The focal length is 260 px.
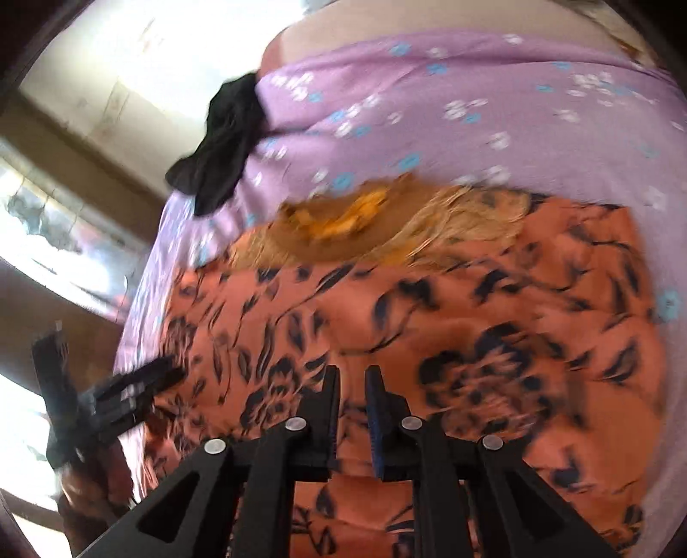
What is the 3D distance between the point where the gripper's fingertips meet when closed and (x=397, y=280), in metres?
0.060

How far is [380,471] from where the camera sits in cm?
6.5

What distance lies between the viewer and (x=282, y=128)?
1.309 feet

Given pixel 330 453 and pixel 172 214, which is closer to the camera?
pixel 330 453

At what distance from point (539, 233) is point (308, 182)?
0.808 feet

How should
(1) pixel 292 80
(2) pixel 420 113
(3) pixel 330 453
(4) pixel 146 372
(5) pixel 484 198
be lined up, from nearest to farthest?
1. (3) pixel 330 453
2. (5) pixel 484 198
3. (4) pixel 146 372
4. (2) pixel 420 113
5. (1) pixel 292 80

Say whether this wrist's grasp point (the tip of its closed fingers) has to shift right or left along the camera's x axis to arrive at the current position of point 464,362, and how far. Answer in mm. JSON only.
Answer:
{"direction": "right", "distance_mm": 58}

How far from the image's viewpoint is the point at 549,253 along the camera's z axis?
11.6cm

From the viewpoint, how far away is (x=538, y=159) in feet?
0.486

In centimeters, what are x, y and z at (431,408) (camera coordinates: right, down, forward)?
(4.2, 5.4, 12.1)

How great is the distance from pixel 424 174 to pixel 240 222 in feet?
0.802

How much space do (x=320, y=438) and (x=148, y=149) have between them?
50.55 inches

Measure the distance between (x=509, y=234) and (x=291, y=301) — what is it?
14.9cm

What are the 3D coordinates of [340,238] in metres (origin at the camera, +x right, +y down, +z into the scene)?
(-0.006, -0.050, 0.204)

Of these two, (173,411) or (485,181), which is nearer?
(485,181)

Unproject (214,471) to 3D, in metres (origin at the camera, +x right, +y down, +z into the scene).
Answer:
(-0.035, 0.044, 0.053)

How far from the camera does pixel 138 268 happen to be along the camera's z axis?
2.769 ft

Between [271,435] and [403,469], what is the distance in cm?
4.0

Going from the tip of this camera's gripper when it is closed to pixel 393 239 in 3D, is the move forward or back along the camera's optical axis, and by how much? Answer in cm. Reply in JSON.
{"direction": "forward", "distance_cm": 4.8}

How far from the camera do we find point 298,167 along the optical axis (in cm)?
31.2

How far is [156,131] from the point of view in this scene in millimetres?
660

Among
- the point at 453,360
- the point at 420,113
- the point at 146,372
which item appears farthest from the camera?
the point at 420,113

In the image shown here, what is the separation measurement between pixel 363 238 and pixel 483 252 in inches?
3.51

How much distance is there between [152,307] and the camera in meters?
0.411

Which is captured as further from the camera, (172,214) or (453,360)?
(172,214)

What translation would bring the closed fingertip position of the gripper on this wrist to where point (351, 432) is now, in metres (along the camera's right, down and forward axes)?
(0.001, 0.035, 0.003)

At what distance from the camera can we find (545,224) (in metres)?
0.121
